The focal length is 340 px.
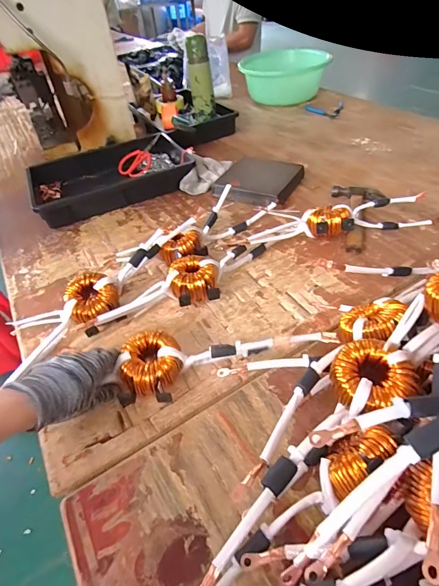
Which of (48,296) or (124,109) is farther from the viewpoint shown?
(124,109)

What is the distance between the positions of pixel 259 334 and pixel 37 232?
0.54m

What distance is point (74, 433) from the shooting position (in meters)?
0.42

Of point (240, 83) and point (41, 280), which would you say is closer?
point (41, 280)

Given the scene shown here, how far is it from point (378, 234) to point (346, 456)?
457mm

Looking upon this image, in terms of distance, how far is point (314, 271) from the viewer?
1.909 ft

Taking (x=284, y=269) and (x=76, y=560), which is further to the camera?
(x=284, y=269)

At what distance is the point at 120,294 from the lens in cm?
55.9

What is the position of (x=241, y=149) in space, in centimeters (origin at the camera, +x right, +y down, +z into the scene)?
(6.1, -39.8, 94.7)

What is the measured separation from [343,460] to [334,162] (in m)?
0.75

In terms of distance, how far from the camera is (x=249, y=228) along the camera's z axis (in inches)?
26.66

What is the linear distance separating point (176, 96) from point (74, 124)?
0.34m

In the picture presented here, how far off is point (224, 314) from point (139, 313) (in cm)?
13.3

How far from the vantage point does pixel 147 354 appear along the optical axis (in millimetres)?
451

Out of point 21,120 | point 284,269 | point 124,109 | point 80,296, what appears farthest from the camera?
point 21,120

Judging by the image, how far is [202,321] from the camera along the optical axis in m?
0.53

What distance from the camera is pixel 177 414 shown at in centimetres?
42.3

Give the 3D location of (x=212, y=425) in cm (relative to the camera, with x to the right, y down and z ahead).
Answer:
(-0.9, 15.9, 41.2)

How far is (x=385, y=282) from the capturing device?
1.815 ft

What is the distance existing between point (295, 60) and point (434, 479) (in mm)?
1310

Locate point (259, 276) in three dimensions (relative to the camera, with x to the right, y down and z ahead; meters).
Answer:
(0.068, -0.028, 0.587)

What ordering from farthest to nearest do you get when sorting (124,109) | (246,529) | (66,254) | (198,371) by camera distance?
1. (124,109)
2. (66,254)
3. (198,371)
4. (246,529)

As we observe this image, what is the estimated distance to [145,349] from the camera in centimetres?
45.0
